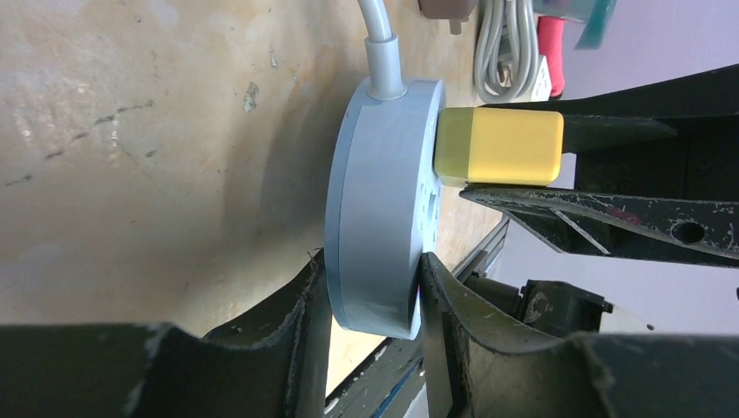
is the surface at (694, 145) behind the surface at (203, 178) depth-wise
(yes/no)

yes

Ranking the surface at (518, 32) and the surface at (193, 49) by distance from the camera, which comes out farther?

surface at (518, 32)

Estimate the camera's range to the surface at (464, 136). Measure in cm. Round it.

14

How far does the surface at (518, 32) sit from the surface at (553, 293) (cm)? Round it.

28

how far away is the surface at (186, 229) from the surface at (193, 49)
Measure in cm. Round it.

5

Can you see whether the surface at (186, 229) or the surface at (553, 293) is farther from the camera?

surface at (553, 293)

